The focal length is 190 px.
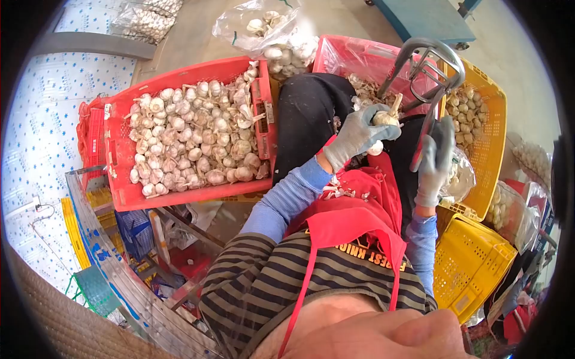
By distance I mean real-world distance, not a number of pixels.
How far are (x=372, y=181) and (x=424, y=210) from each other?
0.176 meters

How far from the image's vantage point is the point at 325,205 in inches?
17.05

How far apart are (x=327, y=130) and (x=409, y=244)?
13.18 inches

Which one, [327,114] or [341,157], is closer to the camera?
[341,157]

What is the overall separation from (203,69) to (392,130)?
58.6 cm

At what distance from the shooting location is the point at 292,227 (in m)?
0.405

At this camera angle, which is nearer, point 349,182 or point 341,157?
point 341,157

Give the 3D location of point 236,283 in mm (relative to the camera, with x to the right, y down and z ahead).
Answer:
(-59, 122, 192)

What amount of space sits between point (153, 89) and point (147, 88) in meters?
0.026

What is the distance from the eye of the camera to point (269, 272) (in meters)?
0.206

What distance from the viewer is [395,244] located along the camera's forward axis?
247 mm

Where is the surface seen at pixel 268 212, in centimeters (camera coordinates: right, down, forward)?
(-3.4, 6.2, 36.8)

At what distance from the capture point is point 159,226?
776 millimetres

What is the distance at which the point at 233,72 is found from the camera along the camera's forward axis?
552 mm

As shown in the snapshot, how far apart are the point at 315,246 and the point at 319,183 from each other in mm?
151

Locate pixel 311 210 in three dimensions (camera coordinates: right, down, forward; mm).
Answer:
(60, 68, 429)

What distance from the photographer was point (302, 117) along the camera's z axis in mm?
391

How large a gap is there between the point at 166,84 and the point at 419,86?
876 millimetres

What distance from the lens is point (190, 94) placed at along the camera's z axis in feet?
1.811

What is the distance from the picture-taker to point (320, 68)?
53.1 centimetres
